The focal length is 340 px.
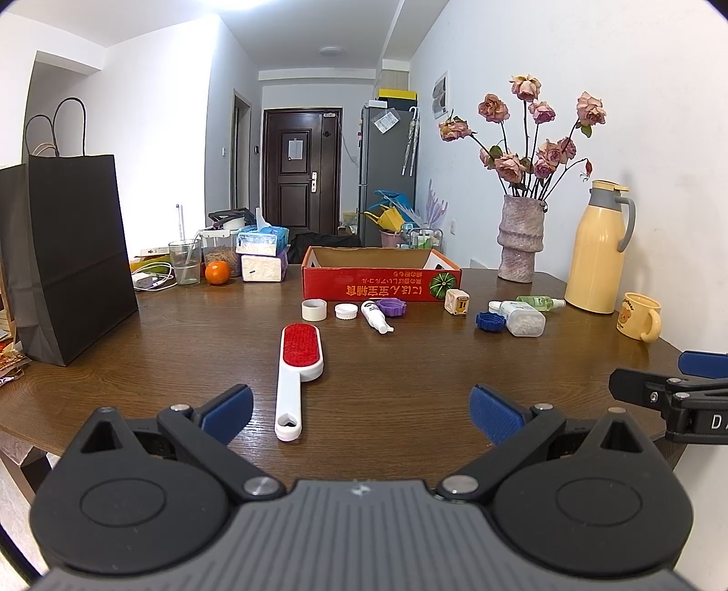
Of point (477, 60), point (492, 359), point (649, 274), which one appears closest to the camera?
point (492, 359)

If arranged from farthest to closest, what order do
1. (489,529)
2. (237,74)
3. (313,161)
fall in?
(313,161) > (237,74) > (489,529)

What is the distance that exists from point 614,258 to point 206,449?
839 mm

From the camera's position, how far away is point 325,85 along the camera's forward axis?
4218 millimetres

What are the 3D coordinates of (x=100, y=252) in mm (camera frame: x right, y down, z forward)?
(-468, -90, 471)

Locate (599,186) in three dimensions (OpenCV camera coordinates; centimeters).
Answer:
(55.3, -27.2, 62.1)

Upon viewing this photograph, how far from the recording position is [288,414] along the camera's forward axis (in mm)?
322

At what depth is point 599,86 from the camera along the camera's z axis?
2.291 feet

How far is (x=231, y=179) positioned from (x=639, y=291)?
152.95 inches

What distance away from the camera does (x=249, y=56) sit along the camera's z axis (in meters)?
3.289

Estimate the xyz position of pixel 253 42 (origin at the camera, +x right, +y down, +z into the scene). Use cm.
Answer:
(-125.2, -297.4, 289.6)

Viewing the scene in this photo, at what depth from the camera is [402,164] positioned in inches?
125.48

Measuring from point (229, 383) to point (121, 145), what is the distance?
3324mm

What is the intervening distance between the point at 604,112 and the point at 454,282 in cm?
55.6

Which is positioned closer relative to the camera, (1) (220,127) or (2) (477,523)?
(2) (477,523)

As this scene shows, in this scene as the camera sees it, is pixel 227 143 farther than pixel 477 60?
Yes

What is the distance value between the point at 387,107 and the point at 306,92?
6.487 ft

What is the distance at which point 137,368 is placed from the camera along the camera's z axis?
40.2 centimetres

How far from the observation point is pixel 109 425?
7.1 cm

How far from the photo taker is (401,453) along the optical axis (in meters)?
0.300

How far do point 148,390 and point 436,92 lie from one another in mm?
2814

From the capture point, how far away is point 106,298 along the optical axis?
49.0cm
